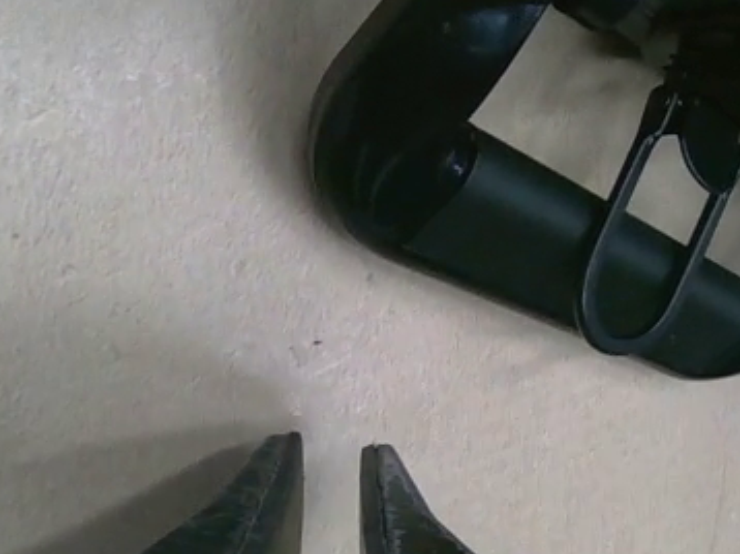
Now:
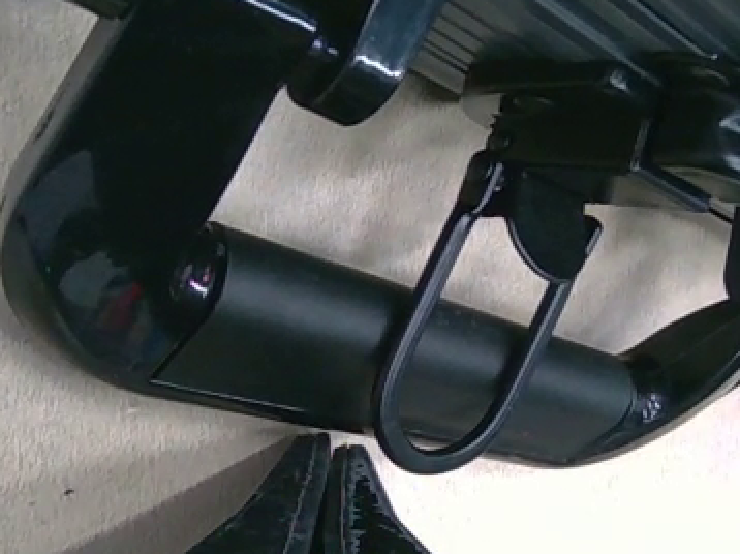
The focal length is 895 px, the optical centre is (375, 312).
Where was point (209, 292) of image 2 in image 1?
[463, 172]
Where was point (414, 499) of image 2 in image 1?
[567, 396]
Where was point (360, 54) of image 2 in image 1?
out of view
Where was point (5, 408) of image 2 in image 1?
[280, 265]
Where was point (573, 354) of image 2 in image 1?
[718, 273]
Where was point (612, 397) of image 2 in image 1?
out of view
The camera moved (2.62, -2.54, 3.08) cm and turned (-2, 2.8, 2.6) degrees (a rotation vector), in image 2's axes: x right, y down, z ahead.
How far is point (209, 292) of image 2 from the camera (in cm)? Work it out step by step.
Match in image 1: (463, 172)
Lens distortion: small
Corrected for the turn = (463, 172) rotated by (2, -2.8, -2.6) degrees = (412, 137)
Disparity in x = 412 - 209 = 203 px
Pixels from centre = 412 - 375 = 37 px
Depth = (focal length * move right - pixels from centre * move ahead) / disparity = (895 * 2.62 - 37 * 3.08) / 203 = (2344.9 - 113.96) / 203 = 2230.94 / 203 = 11.0 cm
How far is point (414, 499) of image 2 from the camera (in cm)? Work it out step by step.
Match in image 1: (567, 396)
Lens distortion: small
Corrected for the turn = (567, 396) rotated by (2, -2.8, -2.6) degrees = (524, 356)
Disparity in y = 356 - 499 = -143 px
Pixels from centre = 356 - 312 = 44 px
Depth = (focal length * move down - pixels from centre * move ahead) / disparity = (895 * (-2.54) - 44 * 3.08) / (-143) = (-2273.3 - 135.52) / (-143) = -2408.82 / (-143) = 16.8 cm
